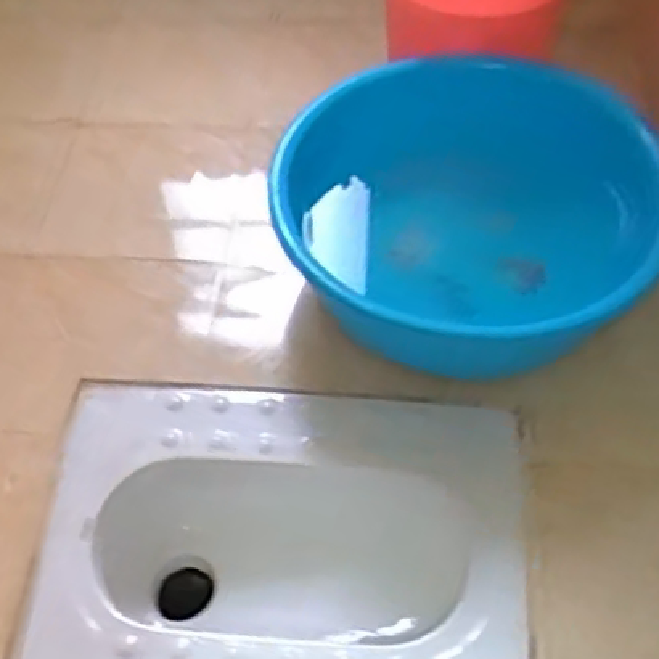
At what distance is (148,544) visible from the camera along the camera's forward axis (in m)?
1.177

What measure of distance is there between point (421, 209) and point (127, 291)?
1.435 ft

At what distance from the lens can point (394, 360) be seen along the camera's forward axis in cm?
118.3

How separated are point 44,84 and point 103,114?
0.183 m

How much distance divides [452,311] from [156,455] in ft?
1.397

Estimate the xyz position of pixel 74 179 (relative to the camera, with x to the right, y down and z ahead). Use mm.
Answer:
(-383, -225, 1407)

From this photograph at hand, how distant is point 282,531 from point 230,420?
15.2 centimetres

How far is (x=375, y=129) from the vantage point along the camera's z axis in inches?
54.53

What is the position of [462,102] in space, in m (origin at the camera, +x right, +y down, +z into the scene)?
(0.184, -0.316, 1.333)

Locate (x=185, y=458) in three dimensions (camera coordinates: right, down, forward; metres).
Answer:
(-0.178, 0.160, 1.145)

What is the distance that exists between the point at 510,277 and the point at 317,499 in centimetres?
38.2

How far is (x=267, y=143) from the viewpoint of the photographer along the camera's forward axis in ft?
4.726

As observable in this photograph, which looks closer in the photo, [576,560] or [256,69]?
[576,560]

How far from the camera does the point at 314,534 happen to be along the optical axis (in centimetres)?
113.5

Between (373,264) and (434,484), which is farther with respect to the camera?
(373,264)

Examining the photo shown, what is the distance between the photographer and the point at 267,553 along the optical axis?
1154 mm

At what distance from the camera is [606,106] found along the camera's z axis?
1.230 meters

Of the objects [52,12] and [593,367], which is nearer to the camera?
[593,367]

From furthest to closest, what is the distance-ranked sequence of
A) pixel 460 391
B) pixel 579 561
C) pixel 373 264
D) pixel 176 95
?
pixel 176 95, pixel 373 264, pixel 460 391, pixel 579 561

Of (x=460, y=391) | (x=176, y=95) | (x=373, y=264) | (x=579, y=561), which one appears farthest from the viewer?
(x=176, y=95)

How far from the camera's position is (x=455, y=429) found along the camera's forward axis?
1.152 meters

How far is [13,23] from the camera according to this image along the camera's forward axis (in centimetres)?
168.1

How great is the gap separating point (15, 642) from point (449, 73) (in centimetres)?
92.4
